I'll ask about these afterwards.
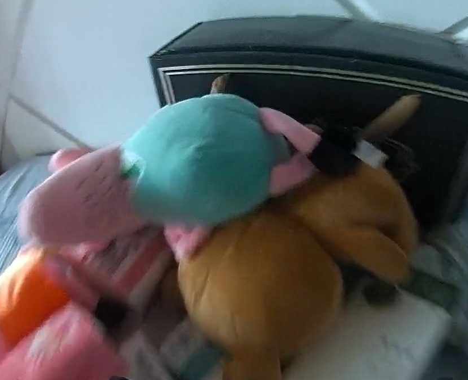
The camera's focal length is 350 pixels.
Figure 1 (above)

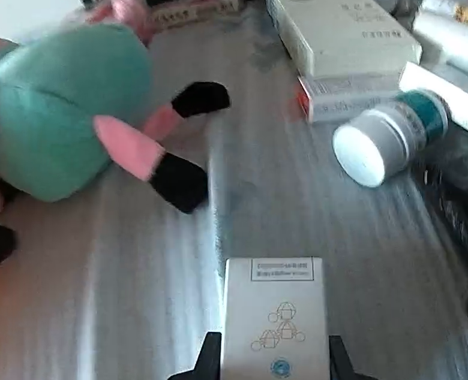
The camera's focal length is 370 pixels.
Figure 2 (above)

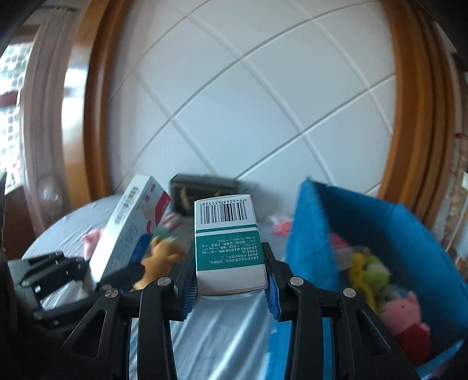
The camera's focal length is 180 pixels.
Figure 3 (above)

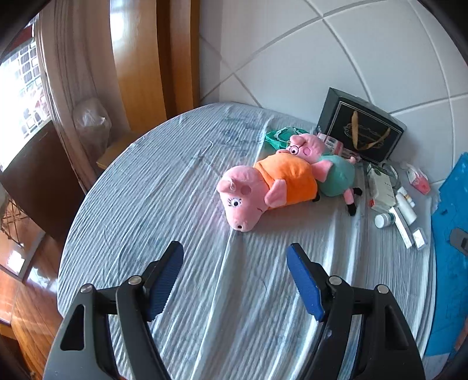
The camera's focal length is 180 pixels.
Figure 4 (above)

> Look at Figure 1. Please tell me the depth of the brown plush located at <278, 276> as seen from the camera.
roughly 0.186 m
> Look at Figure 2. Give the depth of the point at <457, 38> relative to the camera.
roughly 0.208 m
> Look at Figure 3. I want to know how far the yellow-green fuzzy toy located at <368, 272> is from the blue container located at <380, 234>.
roughly 0.304 m
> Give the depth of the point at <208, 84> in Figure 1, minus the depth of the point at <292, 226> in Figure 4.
-0.056 m
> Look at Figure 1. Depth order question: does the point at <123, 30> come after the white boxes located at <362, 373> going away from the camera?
yes
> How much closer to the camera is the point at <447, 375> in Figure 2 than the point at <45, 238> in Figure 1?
0.089 m
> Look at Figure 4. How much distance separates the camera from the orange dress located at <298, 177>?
roughly 0.300 m
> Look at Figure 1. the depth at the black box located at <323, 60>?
roughly 0.236 m
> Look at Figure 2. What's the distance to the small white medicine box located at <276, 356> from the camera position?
roughly 0.093 m
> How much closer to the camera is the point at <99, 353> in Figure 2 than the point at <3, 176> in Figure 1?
0.310 m
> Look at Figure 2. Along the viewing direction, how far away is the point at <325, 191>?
roughly 0.174 m
